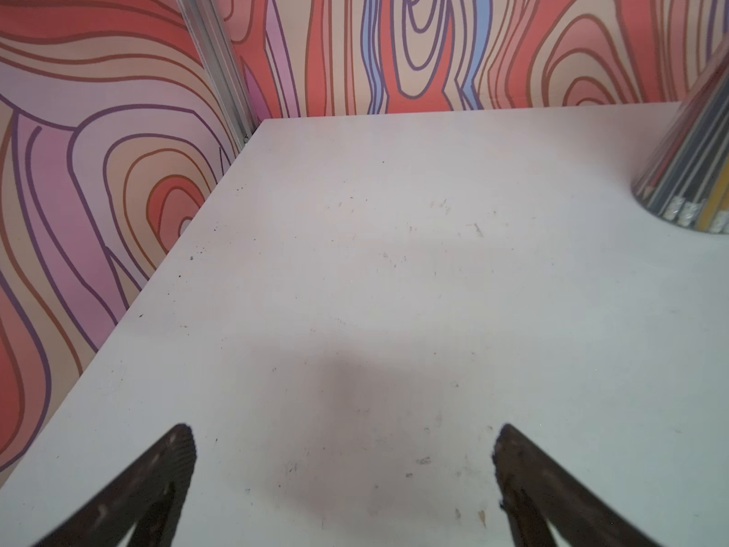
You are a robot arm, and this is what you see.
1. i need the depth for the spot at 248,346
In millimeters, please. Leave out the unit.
229
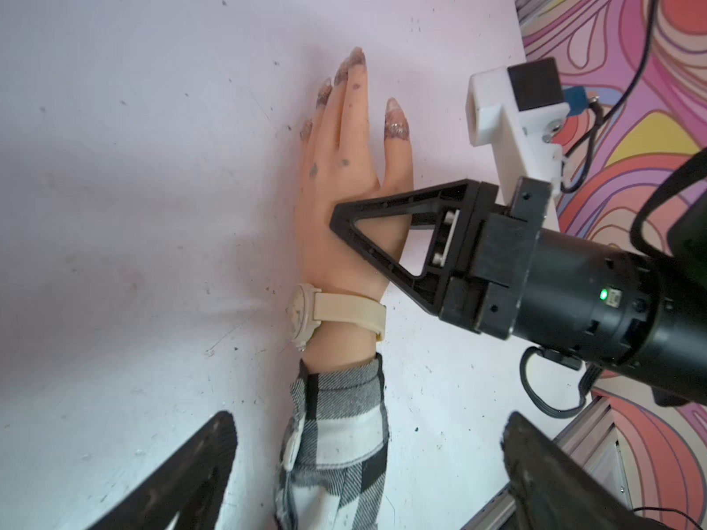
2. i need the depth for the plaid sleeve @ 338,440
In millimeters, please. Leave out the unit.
163
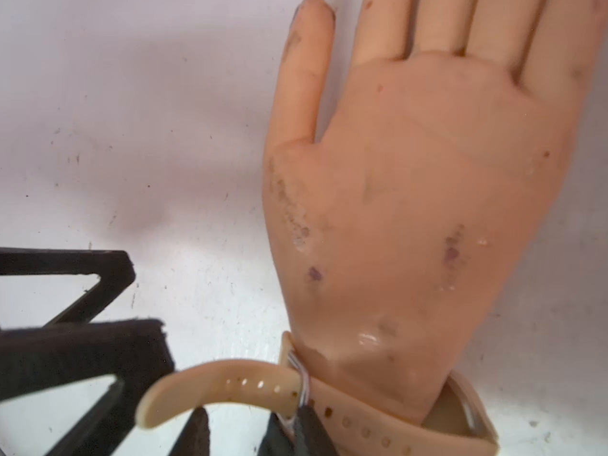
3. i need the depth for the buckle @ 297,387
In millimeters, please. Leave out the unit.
95
